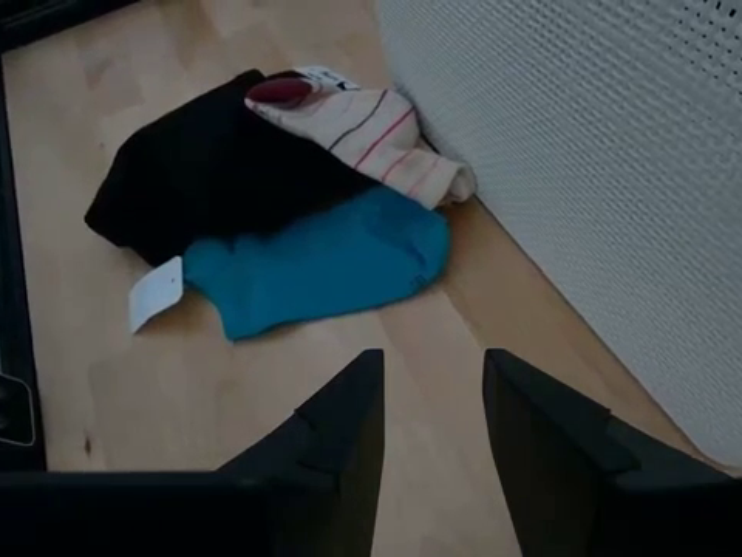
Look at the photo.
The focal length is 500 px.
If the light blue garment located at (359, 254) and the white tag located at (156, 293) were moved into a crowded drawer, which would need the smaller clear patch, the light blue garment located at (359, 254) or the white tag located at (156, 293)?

The white tag.

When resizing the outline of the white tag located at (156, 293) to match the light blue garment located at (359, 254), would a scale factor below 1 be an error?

Yes.

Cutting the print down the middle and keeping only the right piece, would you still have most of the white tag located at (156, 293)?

No.

